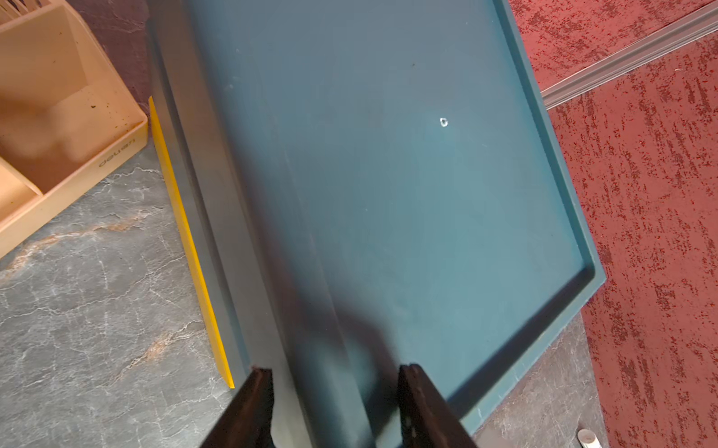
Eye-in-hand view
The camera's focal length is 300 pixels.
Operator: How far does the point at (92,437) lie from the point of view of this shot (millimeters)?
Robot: 213 mm.
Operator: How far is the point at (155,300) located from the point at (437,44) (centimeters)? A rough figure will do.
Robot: 27 cm.
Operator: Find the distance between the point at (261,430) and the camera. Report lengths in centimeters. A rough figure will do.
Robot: 8 cm.
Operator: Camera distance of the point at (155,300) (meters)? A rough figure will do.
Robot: 0.25 m.
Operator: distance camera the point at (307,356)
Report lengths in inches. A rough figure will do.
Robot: 3 in.
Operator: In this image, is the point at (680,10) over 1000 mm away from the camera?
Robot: No.
